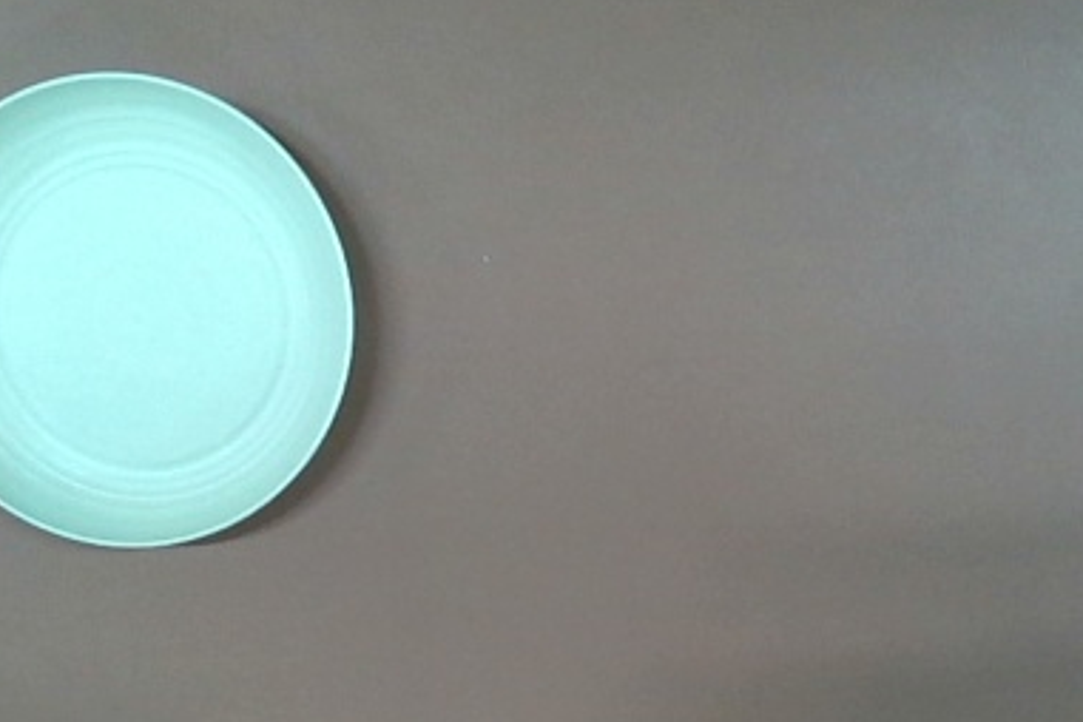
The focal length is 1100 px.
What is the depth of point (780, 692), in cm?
57.6
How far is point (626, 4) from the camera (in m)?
0.523
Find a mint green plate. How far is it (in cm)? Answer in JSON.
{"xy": [123, 299], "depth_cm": 55.0}
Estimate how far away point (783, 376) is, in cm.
55.0
